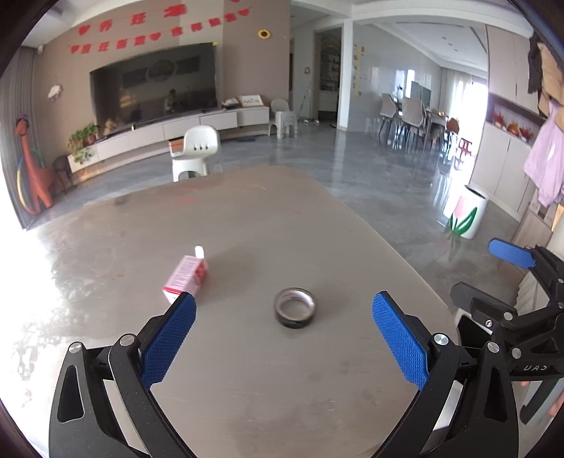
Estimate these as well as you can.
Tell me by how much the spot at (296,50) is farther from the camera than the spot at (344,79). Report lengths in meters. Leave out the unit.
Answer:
0.44
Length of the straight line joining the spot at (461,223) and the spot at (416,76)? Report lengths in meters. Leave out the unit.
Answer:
4.52
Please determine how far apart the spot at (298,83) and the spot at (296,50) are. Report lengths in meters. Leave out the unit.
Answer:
0.83
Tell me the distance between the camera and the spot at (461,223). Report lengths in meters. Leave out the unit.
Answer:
1.01
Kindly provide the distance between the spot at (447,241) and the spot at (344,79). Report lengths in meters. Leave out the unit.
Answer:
3.36
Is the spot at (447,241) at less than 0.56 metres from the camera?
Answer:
no
